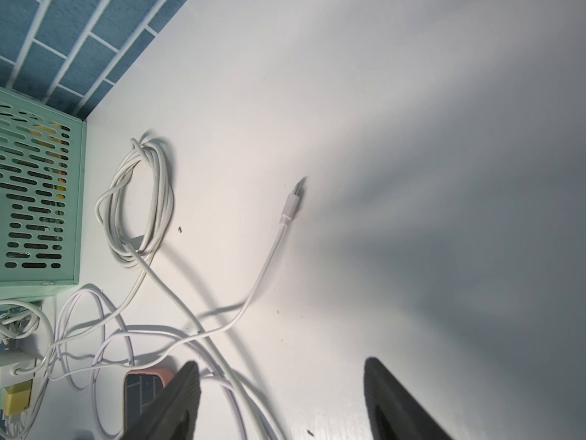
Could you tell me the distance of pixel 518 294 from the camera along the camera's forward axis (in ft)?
0.338

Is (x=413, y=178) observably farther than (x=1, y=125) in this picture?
No

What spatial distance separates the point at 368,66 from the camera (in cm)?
15.3

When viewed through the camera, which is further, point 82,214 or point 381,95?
point 82,214

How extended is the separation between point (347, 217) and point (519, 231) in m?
0.071

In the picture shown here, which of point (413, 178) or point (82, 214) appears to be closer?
point (413, 178)

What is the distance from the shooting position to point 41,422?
0.336 meters

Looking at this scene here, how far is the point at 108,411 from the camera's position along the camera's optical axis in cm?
24.4

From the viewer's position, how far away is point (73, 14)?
291mm

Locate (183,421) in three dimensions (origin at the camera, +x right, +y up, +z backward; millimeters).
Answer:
(-35, -60, -75)

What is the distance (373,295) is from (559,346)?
2.55 inches

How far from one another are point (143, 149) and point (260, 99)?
6.03 inches

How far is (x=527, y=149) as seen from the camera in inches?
4.32

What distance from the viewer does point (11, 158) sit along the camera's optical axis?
30.4 cm

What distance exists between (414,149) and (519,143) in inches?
1.53

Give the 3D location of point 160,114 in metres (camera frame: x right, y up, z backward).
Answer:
(-0.152, 0.112, -0.274)

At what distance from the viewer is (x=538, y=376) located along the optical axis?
0.097 metres
